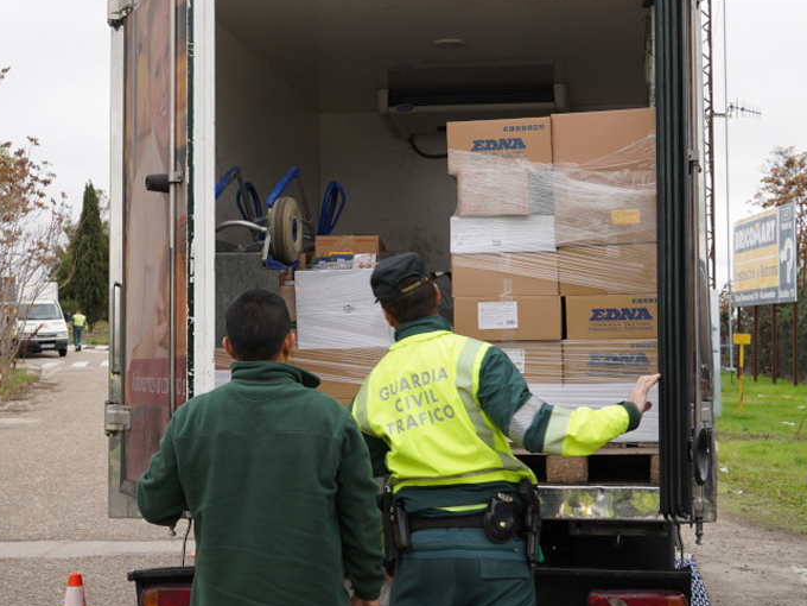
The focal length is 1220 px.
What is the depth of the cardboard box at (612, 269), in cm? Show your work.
Endpoints: (558, 270), (656, 268)
True span ≈ 35.6 cm
Apparent span = √((656 − 558)² + (270 − 268)²) = 98 px
Distance from the camera = focal length × true span ÷ apparent span = 1220 × 35.6 ÷ 98 = 443.2 cm
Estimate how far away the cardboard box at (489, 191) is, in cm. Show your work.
Endpoints: (457, 191), (528, 191)
True span ≈ 26.4 cm
Apparent span = 528 − 457 = 71 px
Distance from the camera = focal length × true span ÷ apparent span = 1220 × 26.4 ÷ 71 = 453.6 cm
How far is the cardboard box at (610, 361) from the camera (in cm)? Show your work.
Endpoints: (563, 361), (657, 360)
True span ≈ 34.2 cm
Apparent span = √((657 − 563)² + (361 − 360)²) = 94 px
Distance from the camera = focal length × true span ÷ apparent span = 1220 × 34.2 ÷ 94 = 443.9 cm
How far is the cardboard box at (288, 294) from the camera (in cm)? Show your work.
Endpoints: (290, 269), (296, 327)
True span ≈ 23.8 cm
Apparent span = √((296 − 290)² + (327 − 269)²) = 58 px
Distance from the camera = focal length × true span ÷ apparent span = 1220 × 23.8 ÷ 58 = 500.6 cm
